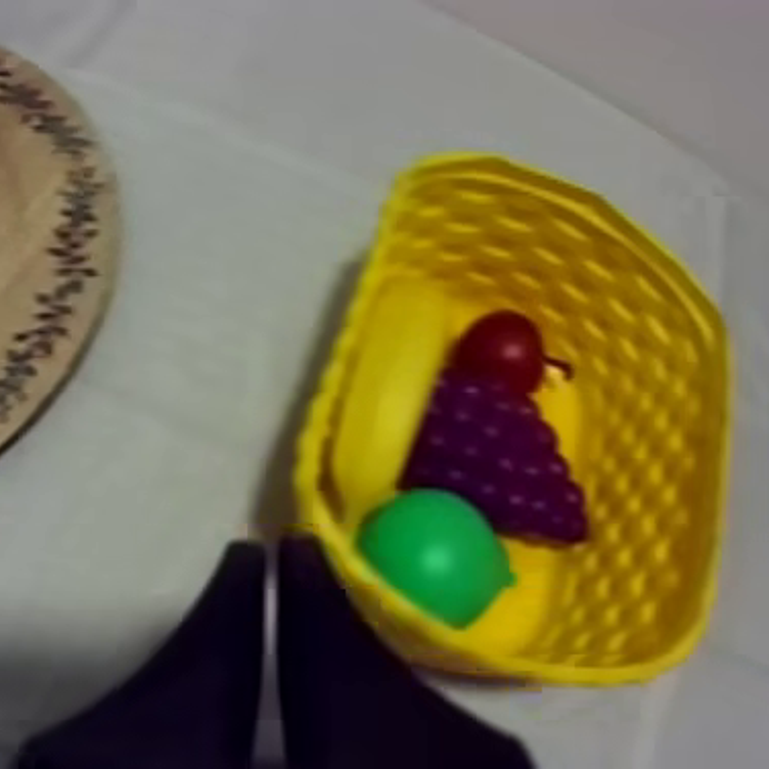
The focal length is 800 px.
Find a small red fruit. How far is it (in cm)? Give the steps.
Location: (498, 348)
Edge pixels: (503, 382), (523, 315)
Size in the image = sqrt((523 - 503)**2 + (382 - 315)**2) = 70 px
True size ~ 3.5 cm
Depth = focal length * true size / size in the image = 800 * 3.5 / 70 = 40.0 cm
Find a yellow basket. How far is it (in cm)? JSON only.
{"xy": [624, 348], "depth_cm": 39.0}
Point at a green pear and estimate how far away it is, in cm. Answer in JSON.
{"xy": [436, 557], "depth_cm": 30.8}
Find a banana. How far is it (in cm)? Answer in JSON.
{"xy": [387, 389], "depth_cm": 33.2}
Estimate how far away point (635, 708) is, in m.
0.358
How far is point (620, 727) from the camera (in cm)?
35.2
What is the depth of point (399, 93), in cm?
48.5
